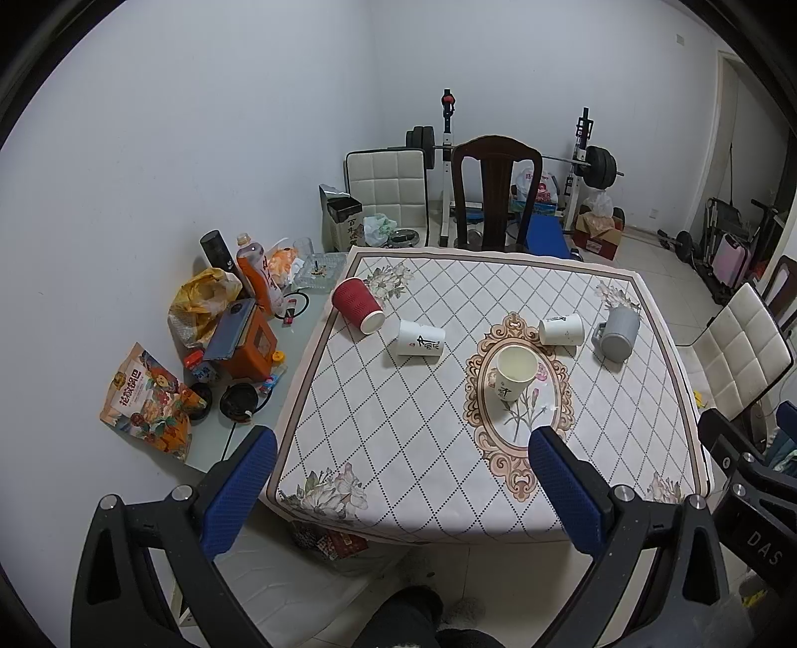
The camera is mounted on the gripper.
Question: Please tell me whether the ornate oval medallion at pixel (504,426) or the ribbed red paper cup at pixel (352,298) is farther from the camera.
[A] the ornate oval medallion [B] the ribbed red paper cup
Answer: [B] the ribbed red paper cup

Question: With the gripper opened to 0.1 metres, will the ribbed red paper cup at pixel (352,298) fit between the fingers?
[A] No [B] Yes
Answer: [B] Yes

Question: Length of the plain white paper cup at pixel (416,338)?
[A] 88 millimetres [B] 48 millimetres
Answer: [A] 88 millimetres

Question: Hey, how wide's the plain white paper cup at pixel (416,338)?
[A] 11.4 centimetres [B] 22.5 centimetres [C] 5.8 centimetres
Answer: [C] 5.8 centimetres

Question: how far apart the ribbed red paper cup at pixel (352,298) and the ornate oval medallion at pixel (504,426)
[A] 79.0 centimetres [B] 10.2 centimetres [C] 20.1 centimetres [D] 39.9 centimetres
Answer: [D] 39.9 centimetres

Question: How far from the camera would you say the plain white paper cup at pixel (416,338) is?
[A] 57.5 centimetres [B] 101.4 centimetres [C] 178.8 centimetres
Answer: [A] 57.5 centimetres

